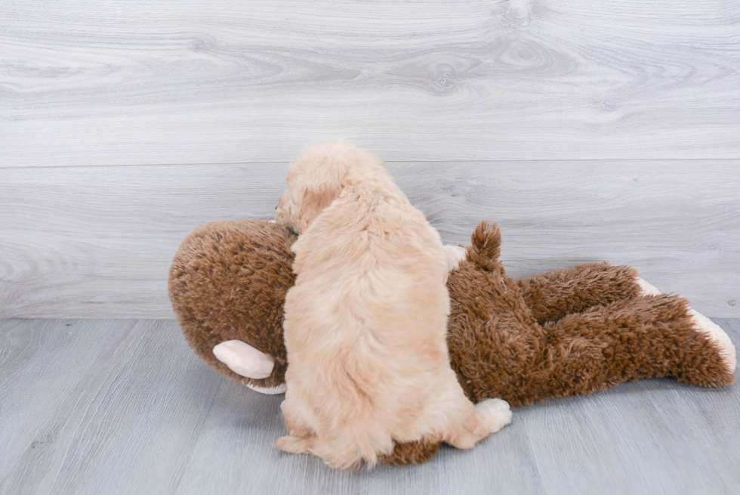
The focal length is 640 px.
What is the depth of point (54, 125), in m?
0.773
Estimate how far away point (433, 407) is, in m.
0.589
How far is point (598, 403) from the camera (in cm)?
68.4
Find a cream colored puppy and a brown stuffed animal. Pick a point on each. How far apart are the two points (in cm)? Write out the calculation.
Cream colored puppy: pixel (368, 318), depth ~ 56.9 cm
Brown stuffed animal: pixel (482, 320), depth ~ 67.9 cm
Difference in the image plane ~ 12.1 cm
Depth difference = 67.9 - 56.9 = 11.0 cm
Total distance = sqrt(difference in the image plane**2 + depth difference**2) = sqrt(12.1**2 + 11.0**2) = 16.4 cm
